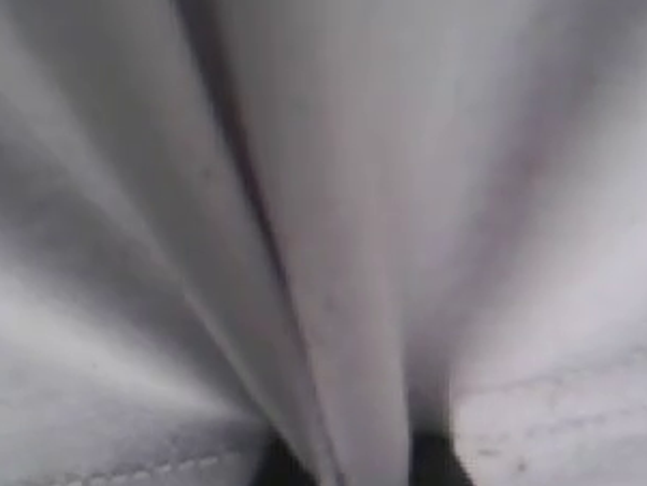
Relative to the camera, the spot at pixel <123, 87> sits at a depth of 10 centimeters.
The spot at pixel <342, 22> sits 10 centimeters from the camera.
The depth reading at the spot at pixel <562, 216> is 11 centimeters.
